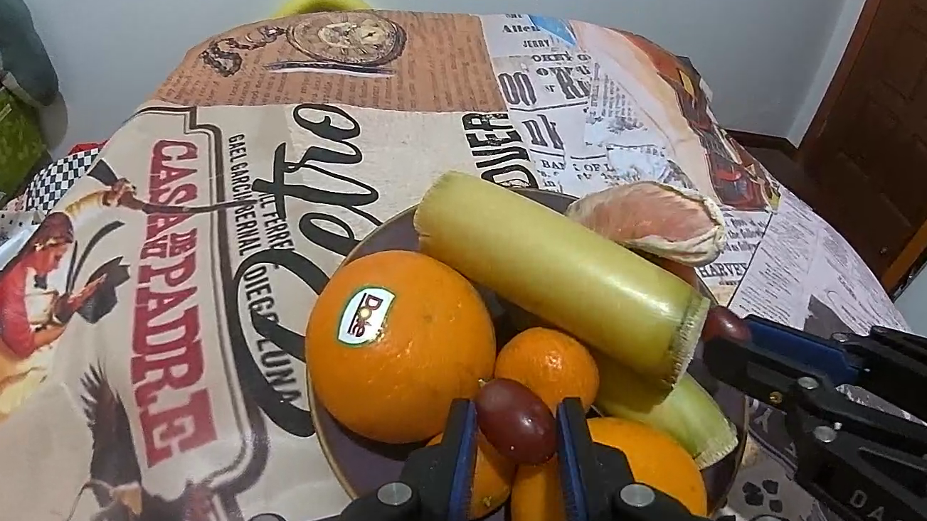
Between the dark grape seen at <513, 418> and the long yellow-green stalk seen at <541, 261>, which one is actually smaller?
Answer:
The dark grape
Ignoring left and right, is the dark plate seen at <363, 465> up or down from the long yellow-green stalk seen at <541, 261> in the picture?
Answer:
Down
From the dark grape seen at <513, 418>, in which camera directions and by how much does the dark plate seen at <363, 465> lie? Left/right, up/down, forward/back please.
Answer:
Left by 5.2 cm, down by 2.6 cm and forward by 2.3 cm
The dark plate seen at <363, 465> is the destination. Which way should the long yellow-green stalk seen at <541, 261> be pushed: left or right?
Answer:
Left
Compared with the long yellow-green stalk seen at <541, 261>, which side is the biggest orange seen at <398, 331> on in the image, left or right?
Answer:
Left
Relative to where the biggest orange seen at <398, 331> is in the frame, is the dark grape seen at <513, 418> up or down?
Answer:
Down
